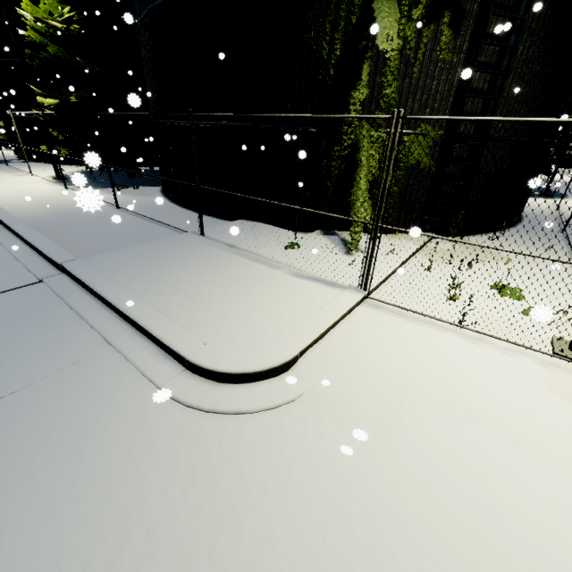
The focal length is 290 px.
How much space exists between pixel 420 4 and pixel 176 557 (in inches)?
395

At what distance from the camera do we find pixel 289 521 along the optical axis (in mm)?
2424

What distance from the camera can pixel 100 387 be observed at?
3551mm

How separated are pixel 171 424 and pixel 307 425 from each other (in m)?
1.52

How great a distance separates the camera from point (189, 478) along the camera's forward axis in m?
2.68

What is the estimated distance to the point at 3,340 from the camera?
4.23 meters

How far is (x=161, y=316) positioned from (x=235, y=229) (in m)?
1.77

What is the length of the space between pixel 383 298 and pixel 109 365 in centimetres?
475

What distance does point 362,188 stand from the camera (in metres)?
7.18

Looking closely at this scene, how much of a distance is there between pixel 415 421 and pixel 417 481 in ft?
2.28

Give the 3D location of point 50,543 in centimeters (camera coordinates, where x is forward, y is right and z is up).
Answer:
(222, -183, -200)

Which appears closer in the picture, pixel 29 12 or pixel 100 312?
pixel 100 312

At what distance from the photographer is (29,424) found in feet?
10.1

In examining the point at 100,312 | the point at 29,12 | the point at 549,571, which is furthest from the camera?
the point at 29,12

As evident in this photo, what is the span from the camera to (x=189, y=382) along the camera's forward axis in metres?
3.60

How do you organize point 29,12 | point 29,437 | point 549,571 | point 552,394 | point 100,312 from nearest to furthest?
point 549,571, point 29,437, point 552,394, point 100,312, point 29,12

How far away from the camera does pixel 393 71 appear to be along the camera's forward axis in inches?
274

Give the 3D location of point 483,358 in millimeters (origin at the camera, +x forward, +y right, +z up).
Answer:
(4180, 2893, -1065)

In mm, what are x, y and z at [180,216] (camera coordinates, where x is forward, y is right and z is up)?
(10141, -3724, 2456)

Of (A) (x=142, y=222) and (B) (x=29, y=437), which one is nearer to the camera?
(B) (x=29, y=437)

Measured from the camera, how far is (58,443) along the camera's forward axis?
2910mm

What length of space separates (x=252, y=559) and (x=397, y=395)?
2293mm

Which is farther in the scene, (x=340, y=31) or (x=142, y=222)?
(x=142, y=222)
